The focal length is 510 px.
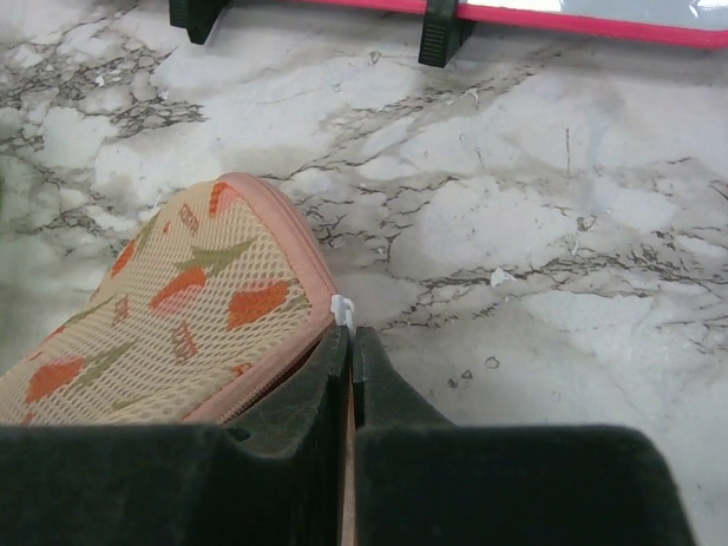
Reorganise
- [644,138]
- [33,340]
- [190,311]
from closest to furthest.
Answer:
1. [190,311]
2. [644,138]
3. [33,340]

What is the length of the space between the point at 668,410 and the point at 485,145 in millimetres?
135

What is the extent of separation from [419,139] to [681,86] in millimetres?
115

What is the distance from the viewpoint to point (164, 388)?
15.0cm

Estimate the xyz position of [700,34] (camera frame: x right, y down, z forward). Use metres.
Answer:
(0.127, -0.090, 0.188)

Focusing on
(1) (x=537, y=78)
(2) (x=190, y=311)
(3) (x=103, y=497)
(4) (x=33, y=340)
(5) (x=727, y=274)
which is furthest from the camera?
(4) (x=33, y=340)

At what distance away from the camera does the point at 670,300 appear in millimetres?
199

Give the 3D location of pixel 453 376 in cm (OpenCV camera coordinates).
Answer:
(3.9, 4.5, 22.0)

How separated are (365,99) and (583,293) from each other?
0.468 ft

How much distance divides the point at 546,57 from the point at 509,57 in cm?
1.7

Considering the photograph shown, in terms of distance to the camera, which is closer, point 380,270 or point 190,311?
point 190,311

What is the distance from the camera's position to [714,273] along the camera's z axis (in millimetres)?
196

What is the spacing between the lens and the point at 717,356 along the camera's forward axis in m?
0.190

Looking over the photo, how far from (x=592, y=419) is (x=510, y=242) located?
3.15 inches

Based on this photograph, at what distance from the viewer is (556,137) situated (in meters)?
0.227

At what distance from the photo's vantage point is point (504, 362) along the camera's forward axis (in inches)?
8.45

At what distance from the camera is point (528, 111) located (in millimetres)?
233

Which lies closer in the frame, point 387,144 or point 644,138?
point 644,138

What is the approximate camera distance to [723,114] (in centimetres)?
20.6

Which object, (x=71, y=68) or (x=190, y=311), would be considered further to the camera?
(x=71, y=68)

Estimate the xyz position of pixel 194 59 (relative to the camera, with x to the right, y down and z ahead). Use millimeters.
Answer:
(-101, -127, 306)

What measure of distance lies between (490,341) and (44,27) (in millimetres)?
368

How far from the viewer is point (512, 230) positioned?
0.225 m
